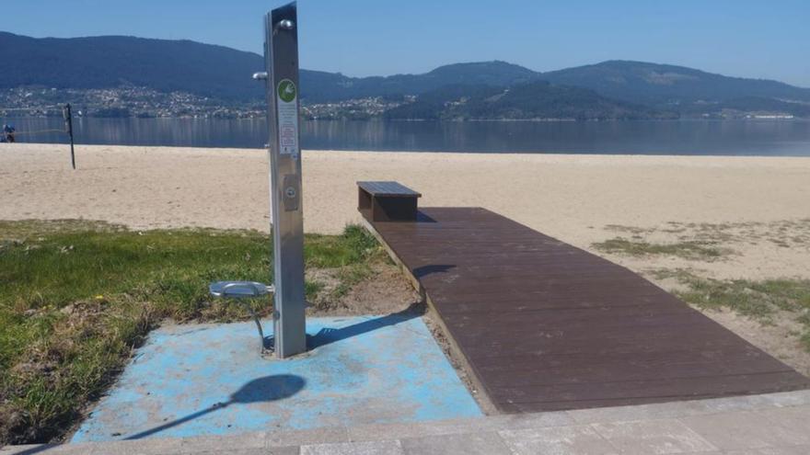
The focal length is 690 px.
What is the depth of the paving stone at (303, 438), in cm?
302.9
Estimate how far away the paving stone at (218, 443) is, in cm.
297.7
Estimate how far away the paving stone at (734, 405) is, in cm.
338.3
